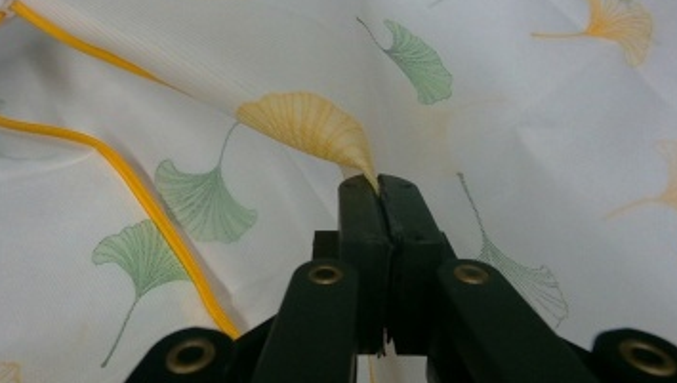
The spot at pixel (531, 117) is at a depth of 8.0 in.
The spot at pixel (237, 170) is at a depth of 7.6 in.
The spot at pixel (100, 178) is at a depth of 7.6 in.
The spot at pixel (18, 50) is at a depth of 8.6 in.
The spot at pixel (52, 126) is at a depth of 8.0 in.
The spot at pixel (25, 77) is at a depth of 8.5 in.
